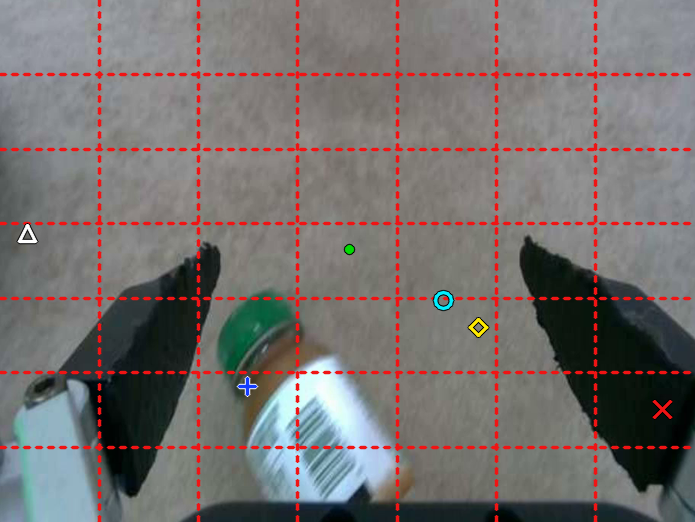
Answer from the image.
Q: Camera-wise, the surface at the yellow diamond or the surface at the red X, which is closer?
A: The surface at the red X
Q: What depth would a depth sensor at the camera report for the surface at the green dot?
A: 0.234 m
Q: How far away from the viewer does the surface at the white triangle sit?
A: 0.239 m
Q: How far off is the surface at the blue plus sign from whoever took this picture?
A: 0.163 m
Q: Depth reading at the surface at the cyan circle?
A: 0.218 m
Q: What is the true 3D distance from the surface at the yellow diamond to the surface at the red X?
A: 0.137 m
